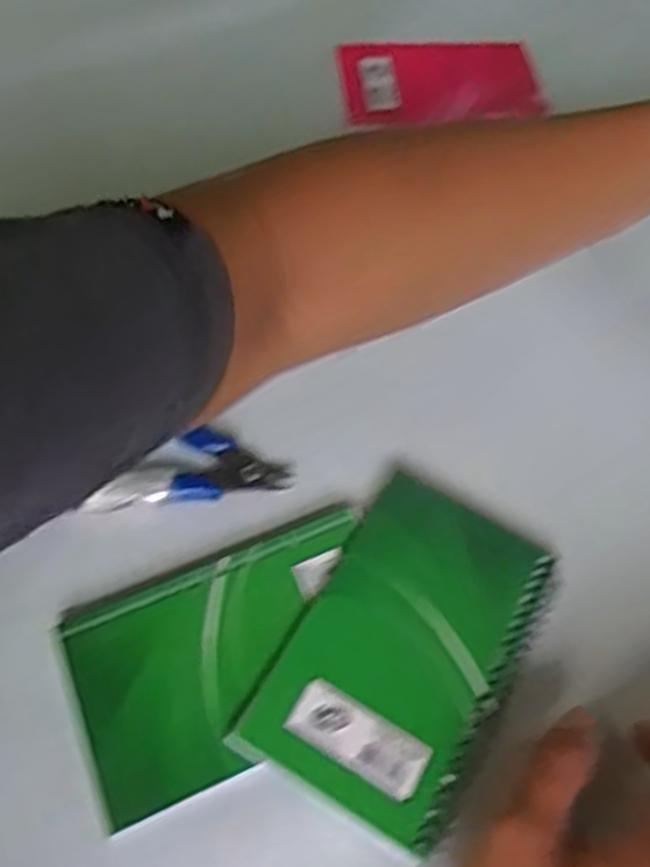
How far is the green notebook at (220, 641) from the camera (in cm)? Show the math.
Edges: (56, 637), (359, 516)
Real size ≈ 12.8 cm
Size in the image = sqrt((359 - 56)^2 + (637 - 516)^2) = 326 px
Focal length ≈ 880 px
Depth = focal length * real size / size in the image = 880 * 12.8 / 326 = 34.6 cm
